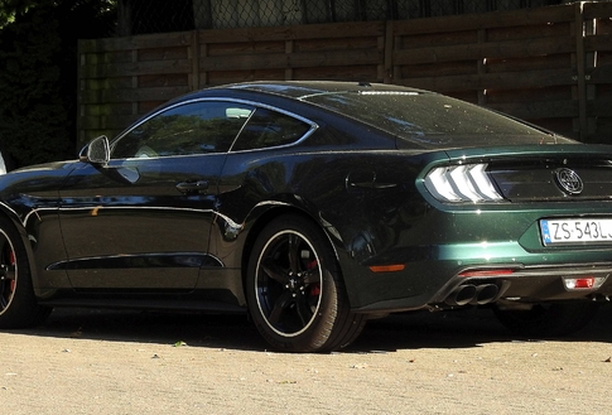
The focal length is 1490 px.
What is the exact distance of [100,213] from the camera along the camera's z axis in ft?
30.0

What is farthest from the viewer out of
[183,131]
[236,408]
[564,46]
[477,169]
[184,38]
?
[184,38]

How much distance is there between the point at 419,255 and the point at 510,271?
473mm

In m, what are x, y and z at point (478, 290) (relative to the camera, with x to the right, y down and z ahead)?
(0.88, 0.42, 7.57)

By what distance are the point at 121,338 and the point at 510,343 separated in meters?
2.43

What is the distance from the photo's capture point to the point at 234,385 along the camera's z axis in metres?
7.00

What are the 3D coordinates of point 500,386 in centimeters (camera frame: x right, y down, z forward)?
(90, 83, 689)

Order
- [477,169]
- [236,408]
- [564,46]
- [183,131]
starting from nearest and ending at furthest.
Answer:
[236,408] → [477,169] → [183,131] → [564,46]

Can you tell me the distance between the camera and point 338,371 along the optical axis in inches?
292

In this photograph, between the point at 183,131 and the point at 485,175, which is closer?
the point at 485,175

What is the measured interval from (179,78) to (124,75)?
0.78 m

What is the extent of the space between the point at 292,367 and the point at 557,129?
507cm

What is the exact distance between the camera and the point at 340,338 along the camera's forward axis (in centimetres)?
796

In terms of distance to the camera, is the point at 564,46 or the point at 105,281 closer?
the point at 105,281

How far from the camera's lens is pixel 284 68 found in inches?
559

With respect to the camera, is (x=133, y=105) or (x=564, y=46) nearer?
(x=564, y=46)

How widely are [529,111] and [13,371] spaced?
5768mm

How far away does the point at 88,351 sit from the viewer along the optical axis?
8.53 metres

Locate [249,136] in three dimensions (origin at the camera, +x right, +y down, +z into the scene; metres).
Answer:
(-0.33, -0.41, 8.55)

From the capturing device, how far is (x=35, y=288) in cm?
964

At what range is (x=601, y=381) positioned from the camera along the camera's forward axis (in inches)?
278

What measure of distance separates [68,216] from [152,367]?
6.52ft

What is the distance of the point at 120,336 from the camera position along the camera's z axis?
951 cm
